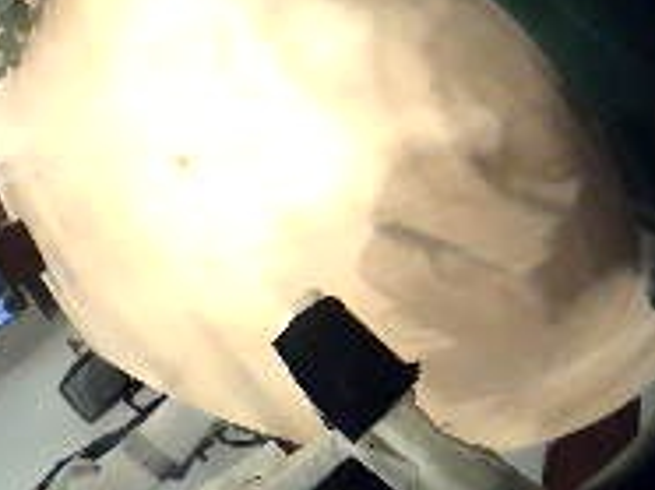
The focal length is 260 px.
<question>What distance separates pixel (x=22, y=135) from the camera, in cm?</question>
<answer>13.2 cm</answer>
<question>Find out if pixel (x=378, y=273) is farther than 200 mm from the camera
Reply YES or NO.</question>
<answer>NO</answer>
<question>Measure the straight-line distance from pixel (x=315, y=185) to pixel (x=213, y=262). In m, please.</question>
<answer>0.067 m</answer>
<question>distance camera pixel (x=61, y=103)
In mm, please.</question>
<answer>91 mm</answer>
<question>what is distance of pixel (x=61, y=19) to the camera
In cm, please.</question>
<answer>5.8 cm</answer>
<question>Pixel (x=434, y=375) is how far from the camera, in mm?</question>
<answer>115 mm</answer>
